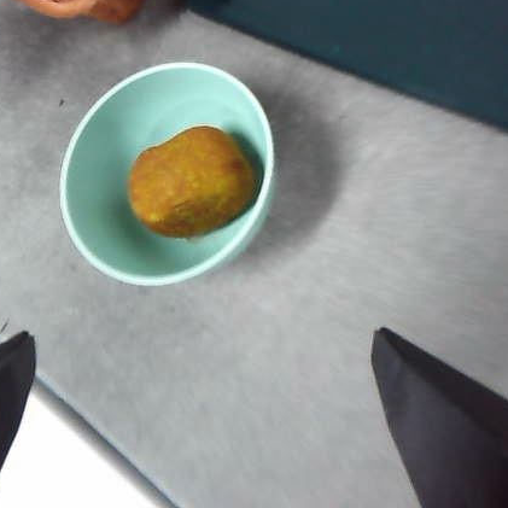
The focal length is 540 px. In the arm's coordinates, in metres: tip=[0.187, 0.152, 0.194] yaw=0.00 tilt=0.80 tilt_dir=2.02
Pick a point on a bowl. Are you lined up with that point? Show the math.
Bowl: pixel (168, 98)
Where the gripper would land if it went straight down: (340, 381)
Error right in the image ≈ -0.078 m
Error up in the image ≈ 0.153 m
Image right, in the arm's axes = (cos(yaw), sin(yaw)) = (cos(0.00), sin(0.00)) = (1.000, 0.000)
Image up, in the arm's axes = (-sin(yaw), cos(yaw)) = (0.000, 1.000)
Move = error right × image right + error up × image up = -0.078 × (1.000, 0.000) + 0.153 × (0.000, 1.000) = (-0.078, 0.153) m
Goal = tip + move = (0.187, 0.152) + (-0.078, 0.153) = (0.109, 0.305) m
Distance to move = √((-0.078)² + 0.153²) = 0.172 m
Lined up (within 0.02 m)? 0.172 ≥ 0.02, so no
